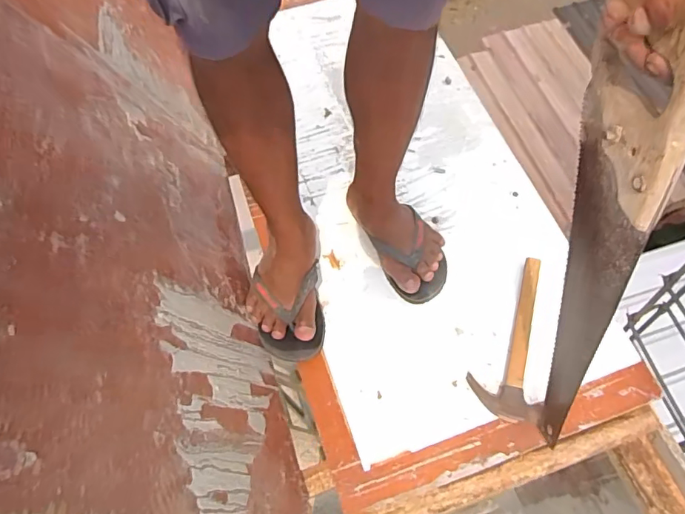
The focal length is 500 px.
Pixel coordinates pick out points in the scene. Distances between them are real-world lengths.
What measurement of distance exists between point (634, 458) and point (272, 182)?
0.644 metres

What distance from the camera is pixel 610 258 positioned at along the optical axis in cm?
42.8

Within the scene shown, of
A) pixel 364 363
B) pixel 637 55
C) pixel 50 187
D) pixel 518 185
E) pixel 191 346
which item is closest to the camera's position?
pixel 637 55

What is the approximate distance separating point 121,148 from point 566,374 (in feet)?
2.021

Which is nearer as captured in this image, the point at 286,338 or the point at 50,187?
the point at 50,187

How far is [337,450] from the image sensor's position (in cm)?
67.4

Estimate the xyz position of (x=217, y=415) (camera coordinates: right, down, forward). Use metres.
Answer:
(-0.142, 0.184, 0.583)

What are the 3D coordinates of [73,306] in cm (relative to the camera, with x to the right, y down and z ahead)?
(-24.5, 4.8, 49.0)

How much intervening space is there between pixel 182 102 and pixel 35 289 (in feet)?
1.803

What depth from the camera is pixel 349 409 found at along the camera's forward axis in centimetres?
69.6

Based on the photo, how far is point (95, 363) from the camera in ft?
1.557

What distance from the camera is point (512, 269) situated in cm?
77.8

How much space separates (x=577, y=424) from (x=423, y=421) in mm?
218

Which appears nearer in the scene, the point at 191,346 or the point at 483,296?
the point at 191,346

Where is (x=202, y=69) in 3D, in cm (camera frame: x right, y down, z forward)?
(-14.7, -19.8, 57.9)

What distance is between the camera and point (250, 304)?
2.519 feet

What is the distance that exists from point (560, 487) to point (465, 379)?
0.612 meters

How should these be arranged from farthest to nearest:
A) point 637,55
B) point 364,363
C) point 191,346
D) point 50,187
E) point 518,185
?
1. point 518,185
2. point 364,363
3. point 191,346
4. point 50,187
5. point 637,55

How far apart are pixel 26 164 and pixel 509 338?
0.619m

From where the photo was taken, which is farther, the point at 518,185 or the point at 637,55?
the point at 518,185

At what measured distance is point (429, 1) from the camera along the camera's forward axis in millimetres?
504

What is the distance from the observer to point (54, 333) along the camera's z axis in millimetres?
457

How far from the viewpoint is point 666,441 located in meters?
0.647
